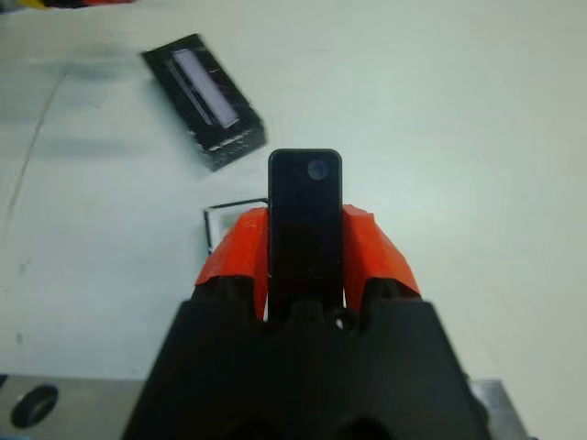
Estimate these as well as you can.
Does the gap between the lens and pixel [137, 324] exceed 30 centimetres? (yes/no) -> no
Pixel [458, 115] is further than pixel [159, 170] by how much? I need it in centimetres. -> ~3.6 centimetres
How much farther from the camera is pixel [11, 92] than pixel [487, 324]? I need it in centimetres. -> ~4.1 centimetres
